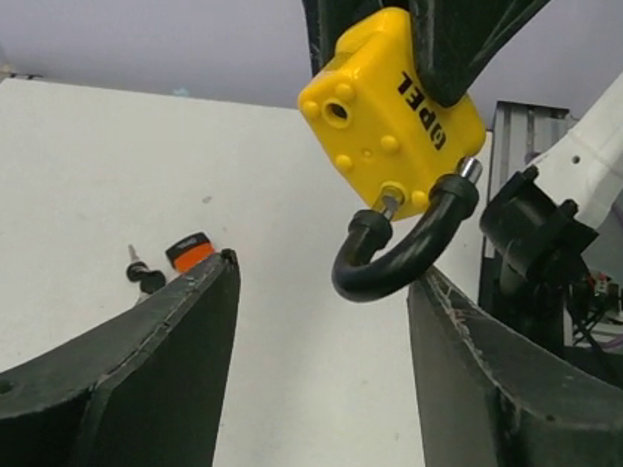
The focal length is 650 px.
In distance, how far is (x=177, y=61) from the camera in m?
0.91

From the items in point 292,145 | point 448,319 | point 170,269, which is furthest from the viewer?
point 292,145

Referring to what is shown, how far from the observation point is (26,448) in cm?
5.6

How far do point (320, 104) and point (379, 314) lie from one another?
493mm

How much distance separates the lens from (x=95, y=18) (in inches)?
35.04

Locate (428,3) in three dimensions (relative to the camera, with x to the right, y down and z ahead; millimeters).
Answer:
(30, -58, 158)

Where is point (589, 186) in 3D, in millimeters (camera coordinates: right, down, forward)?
(220, -37, 495)

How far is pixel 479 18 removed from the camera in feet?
0.56

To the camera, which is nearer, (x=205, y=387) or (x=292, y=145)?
(x=205, y=387)

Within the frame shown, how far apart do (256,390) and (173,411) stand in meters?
0.51

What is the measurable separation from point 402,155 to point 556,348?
49.5 cm

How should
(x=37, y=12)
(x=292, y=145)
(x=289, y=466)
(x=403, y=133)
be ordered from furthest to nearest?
(x=37, y=12) → (x=292, y=145) → (x=289, y=466) → (x=403, y=133)

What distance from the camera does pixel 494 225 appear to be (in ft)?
1.80

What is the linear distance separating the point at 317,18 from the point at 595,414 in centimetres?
15.5

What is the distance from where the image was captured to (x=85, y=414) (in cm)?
6.8

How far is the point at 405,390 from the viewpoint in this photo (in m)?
0.58

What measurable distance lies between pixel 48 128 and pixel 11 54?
8.48 inches

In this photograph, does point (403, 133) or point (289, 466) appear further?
point (289, 466)

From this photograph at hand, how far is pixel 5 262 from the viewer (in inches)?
27.96

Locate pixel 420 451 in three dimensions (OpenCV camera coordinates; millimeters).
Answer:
(92, 182, 546)

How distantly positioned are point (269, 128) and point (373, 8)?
636mm

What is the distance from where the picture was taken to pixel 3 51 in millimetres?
979

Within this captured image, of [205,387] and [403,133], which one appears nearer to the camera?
[205,387]
